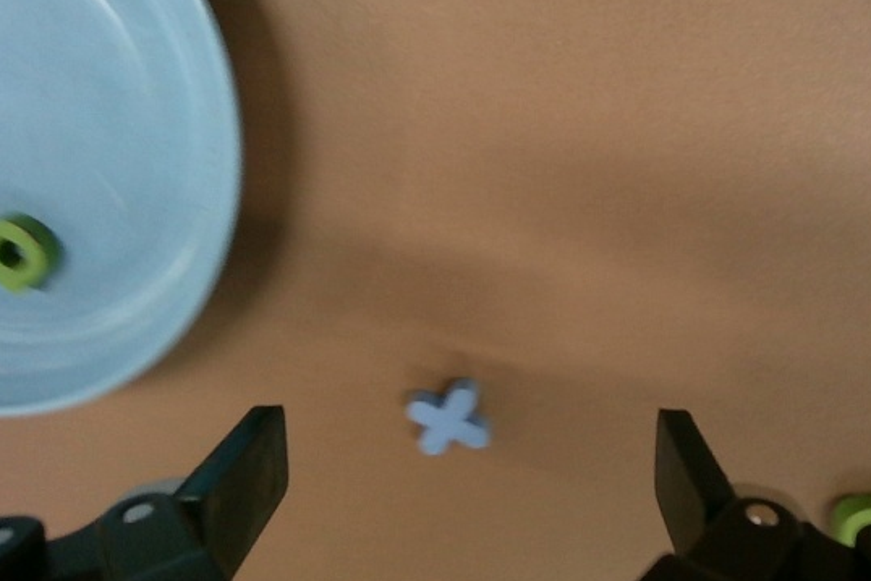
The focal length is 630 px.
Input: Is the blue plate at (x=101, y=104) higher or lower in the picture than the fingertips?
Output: higher
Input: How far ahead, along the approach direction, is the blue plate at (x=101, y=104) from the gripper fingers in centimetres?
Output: 4.7
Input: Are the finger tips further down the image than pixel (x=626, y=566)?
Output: no
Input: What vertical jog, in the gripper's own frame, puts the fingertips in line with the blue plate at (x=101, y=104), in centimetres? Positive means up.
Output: 9.2
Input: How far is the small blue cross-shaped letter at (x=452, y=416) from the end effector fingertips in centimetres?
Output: 5.6
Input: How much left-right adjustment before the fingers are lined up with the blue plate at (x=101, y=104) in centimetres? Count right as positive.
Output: -12.3
